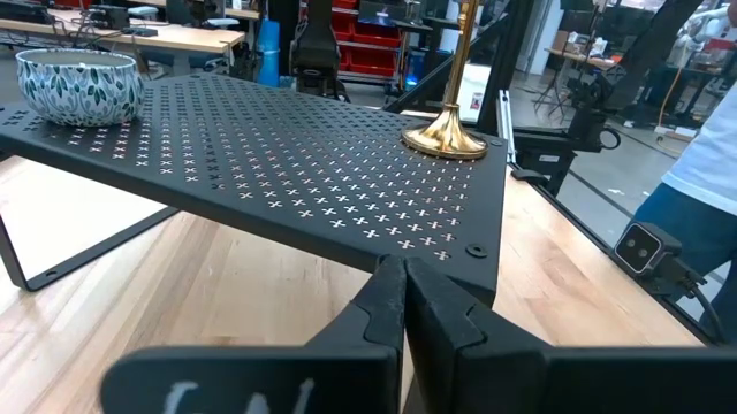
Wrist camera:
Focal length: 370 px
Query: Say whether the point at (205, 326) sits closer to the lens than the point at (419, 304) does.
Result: No.
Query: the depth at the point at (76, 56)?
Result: 0.23 meters.
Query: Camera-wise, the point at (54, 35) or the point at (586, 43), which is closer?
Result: The point at (54, 35).
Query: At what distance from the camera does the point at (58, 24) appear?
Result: 1.78 meters.
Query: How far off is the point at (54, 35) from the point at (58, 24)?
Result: 0.11 meters.
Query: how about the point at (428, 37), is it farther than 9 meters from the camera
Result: No.
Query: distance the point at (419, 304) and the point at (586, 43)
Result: 4.40 meters.
